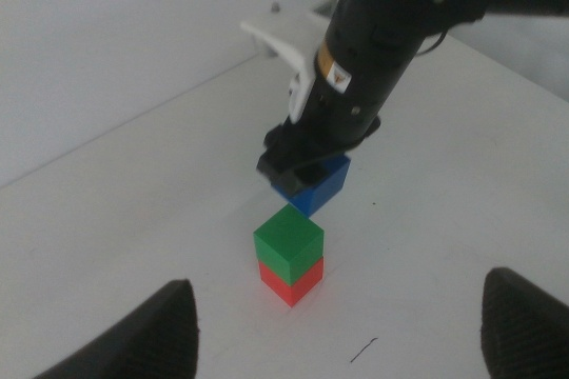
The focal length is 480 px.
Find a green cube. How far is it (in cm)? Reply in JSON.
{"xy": [288, 237], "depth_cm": 46.1}
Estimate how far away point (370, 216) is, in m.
0.61
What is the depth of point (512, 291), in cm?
10.1
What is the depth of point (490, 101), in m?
0.74
